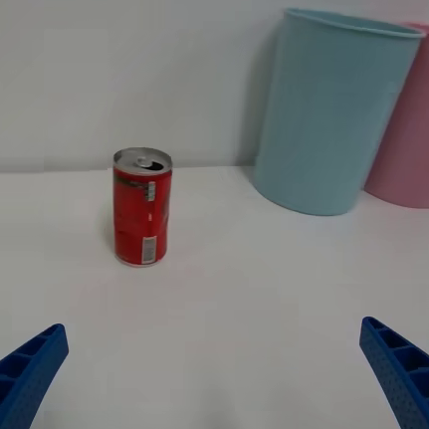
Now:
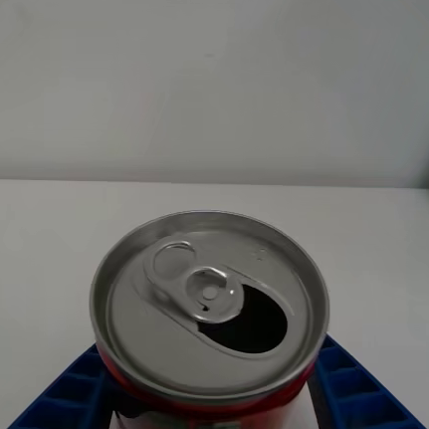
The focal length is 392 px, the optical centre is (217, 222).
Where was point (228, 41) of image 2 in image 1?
[136, 92]
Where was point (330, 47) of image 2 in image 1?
[186, 94]
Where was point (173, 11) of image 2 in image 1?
[109, 79]
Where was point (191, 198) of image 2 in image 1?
hidden
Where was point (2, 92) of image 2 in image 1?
[14, 120]
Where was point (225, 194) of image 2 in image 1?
hidden
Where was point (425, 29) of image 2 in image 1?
[227, 85]
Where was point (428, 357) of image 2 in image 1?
[238, 219]
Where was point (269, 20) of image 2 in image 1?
[155, 82]
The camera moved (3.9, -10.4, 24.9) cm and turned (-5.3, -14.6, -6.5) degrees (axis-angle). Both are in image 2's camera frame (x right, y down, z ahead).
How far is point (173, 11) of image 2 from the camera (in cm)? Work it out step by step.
Match in image 1: (109, 79)
Lens distortion: small
Without the rotation = (109, 79) rotated by (5.3, 14.6, 6.5) degrees = (228, 36)
Disparity in x = 228 - 173 = 55 px
Pixels from centre = 228 - 217 = 11 px
Depth = (focal length * move right - pixels from centre * move ahead) / disparity = (392 * 3.9 - 11 * 24.9) / 55 = (1528.8 - 273.9) / 55 = 1254.9 / 55 = 22.8 cm
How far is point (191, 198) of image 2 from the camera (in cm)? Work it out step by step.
Match in image 1: hidden, so can't triangulate
Estimated depth ~ 28.8 cm
